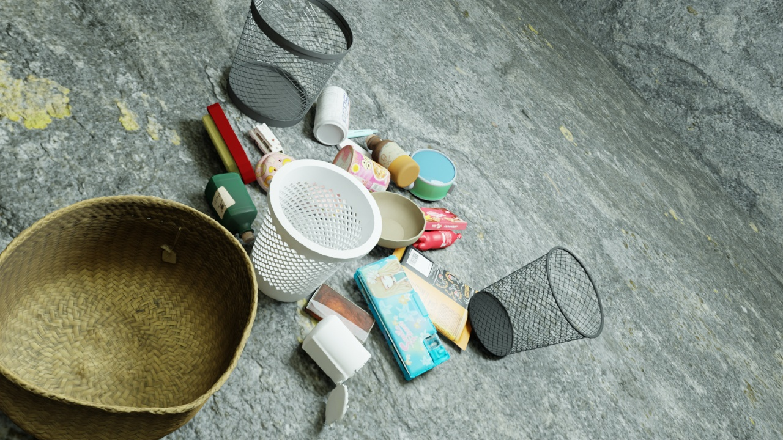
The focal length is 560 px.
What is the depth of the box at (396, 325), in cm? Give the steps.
Edge pixels: (373, 262), (428, 370)
Actual size ≈ 23.0 cm
Size in the image = sqrt((428 - 373)^2 + (370 - 262)^2) = 121 px
Depth = focal length * actual size / size in the image = 560 * 23.0 / 121 = 106.4 cm
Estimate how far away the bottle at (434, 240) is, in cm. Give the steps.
Edge pixels: (414, 243), (460, 237)
Actual size ≈ 10.5 cm
Size in the image = sqrt((460 - 414)^2 + (243 - 237)^2) = 46 px
Depth = focal length * actual size / size in the image = 560 * 10.5 / 46 = 127.8 cm
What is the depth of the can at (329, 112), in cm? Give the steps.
Edge pixels: (335, 86), (329, 145)
Actual size ≈ 14.0 cm
Size in the image = sqrt((335 - 329)^2 + (145 - 86)^2) = 59 px
Depth = focal length * actual size / size in the image = 560 * 14.0 / 59 = 132.9 cm
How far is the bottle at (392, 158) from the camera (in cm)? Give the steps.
Edge pixels: (370, 135), (414, 182)
Actual size ≈ 14.9 cm
Size in the image = sqrt((414 - 370)^2 + (182 - 135)^2) = 64 px
Depth = focal length * actual size / size in the image = 560 * 14.9 / 64 = 130.4 cm
